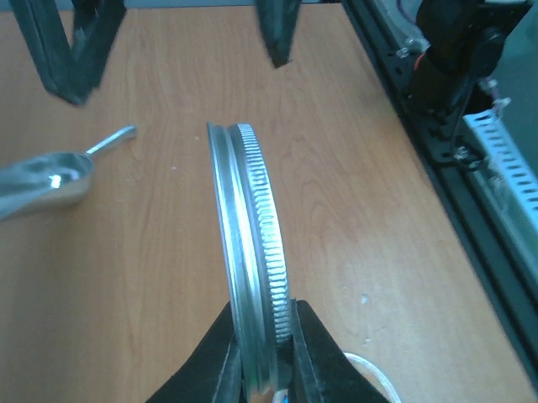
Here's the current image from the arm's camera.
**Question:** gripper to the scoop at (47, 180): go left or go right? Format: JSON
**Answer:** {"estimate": "left"}

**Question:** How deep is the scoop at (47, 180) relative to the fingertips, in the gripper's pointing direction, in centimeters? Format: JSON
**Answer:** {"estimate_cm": 19.5}

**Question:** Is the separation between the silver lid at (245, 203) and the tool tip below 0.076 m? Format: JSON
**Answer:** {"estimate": true}

